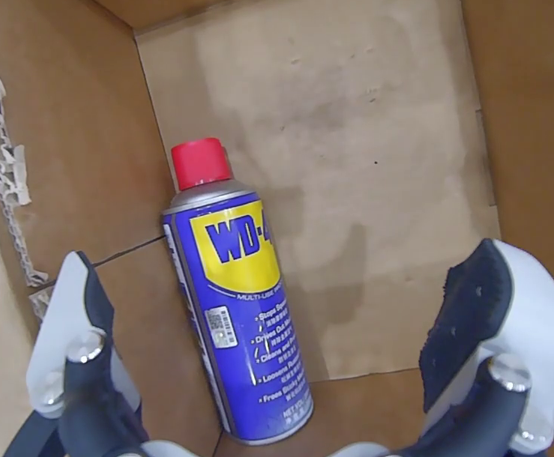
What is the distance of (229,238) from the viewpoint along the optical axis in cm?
20.7

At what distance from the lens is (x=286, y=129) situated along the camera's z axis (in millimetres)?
253

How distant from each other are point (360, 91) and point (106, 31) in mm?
165

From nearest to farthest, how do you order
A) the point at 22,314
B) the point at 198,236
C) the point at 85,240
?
the point at 22,314
the point at 85,240
the point at 198,236

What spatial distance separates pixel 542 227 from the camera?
19.4 centimetres

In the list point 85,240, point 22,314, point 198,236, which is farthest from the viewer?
point 198,236

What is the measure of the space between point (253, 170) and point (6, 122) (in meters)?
0.155

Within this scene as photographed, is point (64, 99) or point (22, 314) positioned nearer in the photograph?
point (22, 314)

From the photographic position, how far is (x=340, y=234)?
0.260 m

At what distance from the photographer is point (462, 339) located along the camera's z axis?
0.084 m

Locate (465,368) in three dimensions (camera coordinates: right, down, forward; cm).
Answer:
(4.2, 3.1, 7.7)

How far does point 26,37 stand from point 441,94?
9.24 inches

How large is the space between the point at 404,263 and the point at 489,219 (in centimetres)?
6.6

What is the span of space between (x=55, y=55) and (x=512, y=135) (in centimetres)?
24.7

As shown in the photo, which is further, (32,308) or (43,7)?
(43,7)

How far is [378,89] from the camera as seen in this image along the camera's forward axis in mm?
241

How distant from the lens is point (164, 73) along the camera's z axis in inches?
10.09

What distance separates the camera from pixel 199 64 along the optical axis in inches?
9.94

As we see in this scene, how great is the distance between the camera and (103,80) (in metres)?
0.201

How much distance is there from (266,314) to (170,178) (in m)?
0.123

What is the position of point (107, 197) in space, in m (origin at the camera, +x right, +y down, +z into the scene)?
(-0.087, -0.016, 0.182)

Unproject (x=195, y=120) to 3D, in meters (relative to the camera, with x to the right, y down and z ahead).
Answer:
(-0.060, -0.078, 0.260)

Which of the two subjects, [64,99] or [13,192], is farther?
[64,99]
